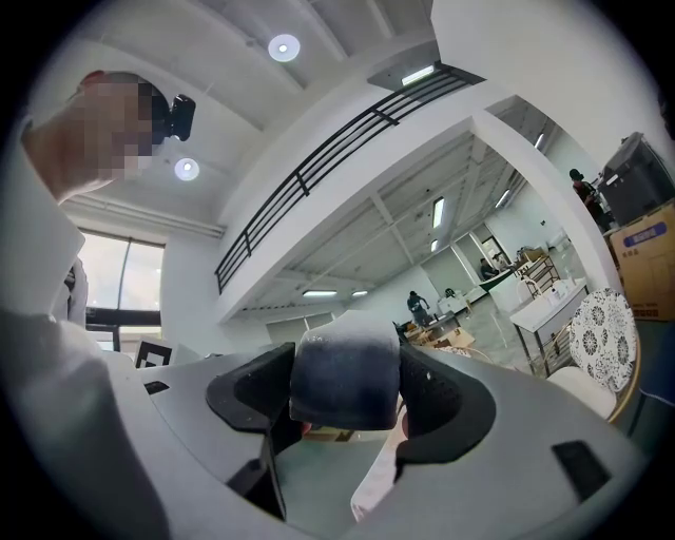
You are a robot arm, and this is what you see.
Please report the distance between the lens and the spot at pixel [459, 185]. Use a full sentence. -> The camera is separated from the spot at pixel [459, 185] by 2572 millimetres.
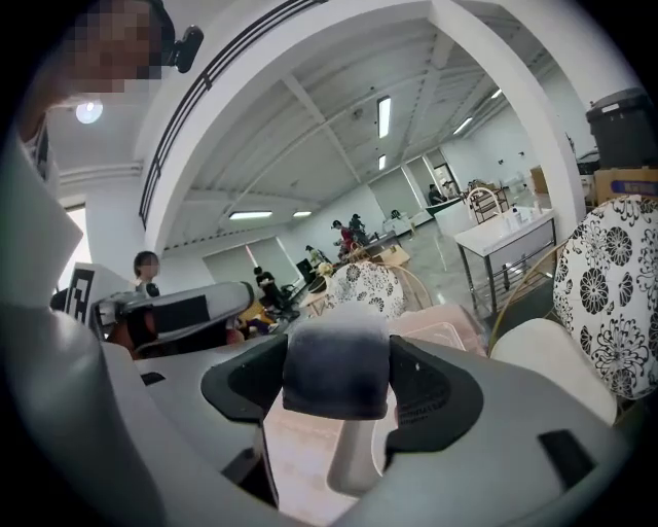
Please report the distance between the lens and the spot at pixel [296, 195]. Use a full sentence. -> The camera is separated from the spot at pixel [296, 195] by 4011 millimetres.
